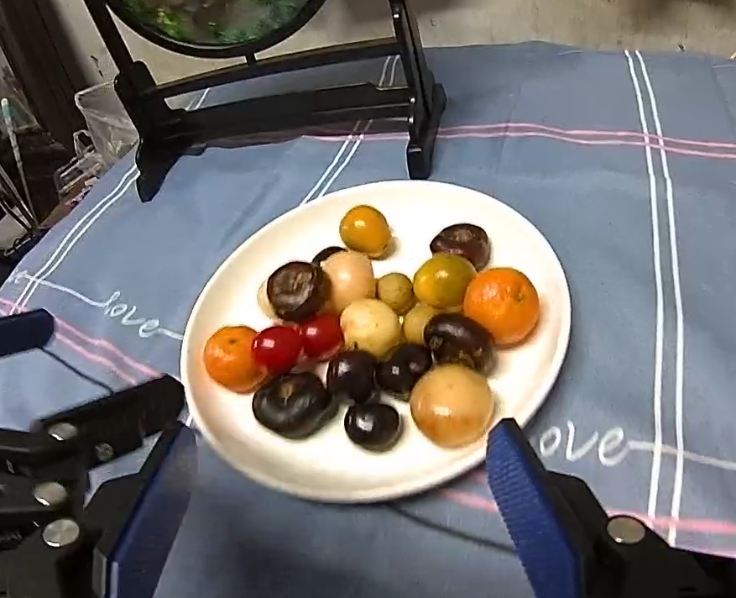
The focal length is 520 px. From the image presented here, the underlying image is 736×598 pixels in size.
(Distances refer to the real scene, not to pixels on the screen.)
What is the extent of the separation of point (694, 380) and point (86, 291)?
0.531 m

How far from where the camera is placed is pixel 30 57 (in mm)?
1222

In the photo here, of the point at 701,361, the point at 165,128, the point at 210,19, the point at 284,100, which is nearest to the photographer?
the point at 701,361

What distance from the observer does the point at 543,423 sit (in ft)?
0.912

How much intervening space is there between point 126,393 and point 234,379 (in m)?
0.183

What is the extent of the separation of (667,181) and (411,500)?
0.309m

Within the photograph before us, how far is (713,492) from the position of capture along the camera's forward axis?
0.210 m

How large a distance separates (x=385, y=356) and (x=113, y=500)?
0.770ft

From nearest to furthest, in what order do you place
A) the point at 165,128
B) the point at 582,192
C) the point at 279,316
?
1. the point at 279,316
2. the point at 582,192
3. the point at 165,128

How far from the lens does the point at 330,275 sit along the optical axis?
345 millimetres

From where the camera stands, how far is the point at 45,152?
1477 mm

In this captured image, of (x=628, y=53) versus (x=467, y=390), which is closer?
(x=467, y=390)

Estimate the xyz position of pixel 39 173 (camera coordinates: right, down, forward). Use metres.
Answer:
(-1.162, -0.447, 1.529)

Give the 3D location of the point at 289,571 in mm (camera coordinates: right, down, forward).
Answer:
(-42, 151, 256)

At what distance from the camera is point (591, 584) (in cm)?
6.9

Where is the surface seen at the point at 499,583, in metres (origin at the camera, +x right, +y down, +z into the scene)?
(0.067, 0.141, 0.223)

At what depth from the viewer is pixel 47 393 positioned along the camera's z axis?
1.279 ft

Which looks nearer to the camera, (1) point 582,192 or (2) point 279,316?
(2) point 279,316

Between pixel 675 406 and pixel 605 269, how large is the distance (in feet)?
0.367

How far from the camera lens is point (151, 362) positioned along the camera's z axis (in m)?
0.390

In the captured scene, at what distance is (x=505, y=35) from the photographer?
39.55 inches

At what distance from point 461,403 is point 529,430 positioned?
50 millimetres

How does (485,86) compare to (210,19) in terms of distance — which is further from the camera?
(485,86)
